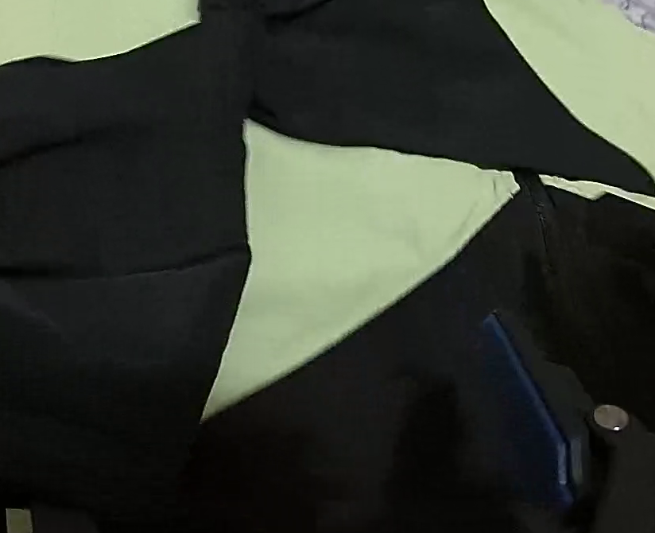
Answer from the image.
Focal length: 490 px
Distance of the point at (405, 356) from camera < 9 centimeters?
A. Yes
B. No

B

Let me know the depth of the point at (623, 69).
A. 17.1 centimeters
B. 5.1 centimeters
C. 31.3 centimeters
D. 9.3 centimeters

C

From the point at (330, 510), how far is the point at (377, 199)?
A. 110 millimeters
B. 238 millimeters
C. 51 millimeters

A

